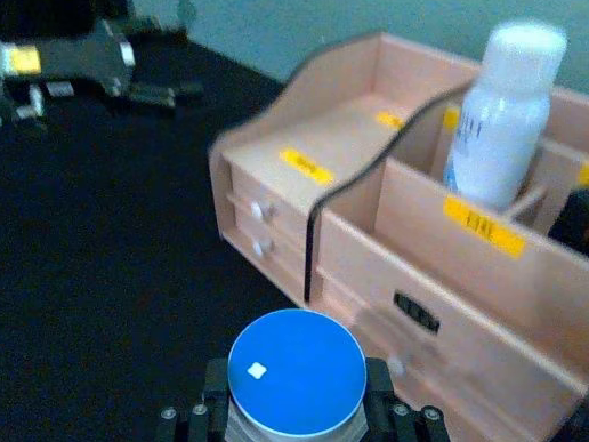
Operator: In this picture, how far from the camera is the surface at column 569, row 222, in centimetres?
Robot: about 24.7 cm
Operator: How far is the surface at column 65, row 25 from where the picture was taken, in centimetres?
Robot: about 87.8 cm
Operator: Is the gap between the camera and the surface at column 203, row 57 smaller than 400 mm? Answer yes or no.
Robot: no
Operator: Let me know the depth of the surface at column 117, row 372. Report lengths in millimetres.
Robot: about 290 mm
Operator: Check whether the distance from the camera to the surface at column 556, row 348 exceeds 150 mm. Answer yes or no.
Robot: yes
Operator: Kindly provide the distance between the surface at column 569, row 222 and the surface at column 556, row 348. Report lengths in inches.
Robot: about 2.8 in
